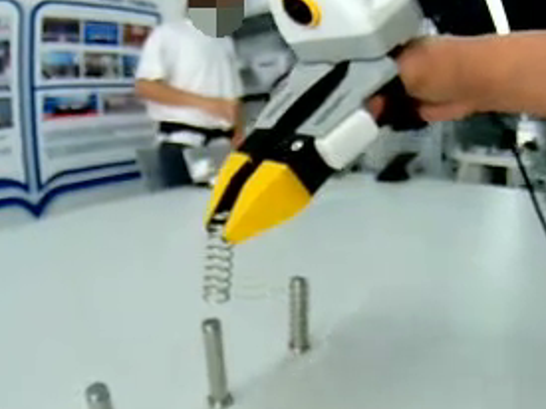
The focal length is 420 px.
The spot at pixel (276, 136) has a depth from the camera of 247 mm.
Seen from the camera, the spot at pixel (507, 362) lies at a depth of 272 mm.
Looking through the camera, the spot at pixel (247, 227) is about 215 mm away.
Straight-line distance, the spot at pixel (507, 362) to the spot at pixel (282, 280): 263 mm.
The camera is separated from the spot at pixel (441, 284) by 442 mm.
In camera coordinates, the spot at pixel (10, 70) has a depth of 1862 mm.
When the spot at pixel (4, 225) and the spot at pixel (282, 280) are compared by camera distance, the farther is the spot at pixel (4, 225).
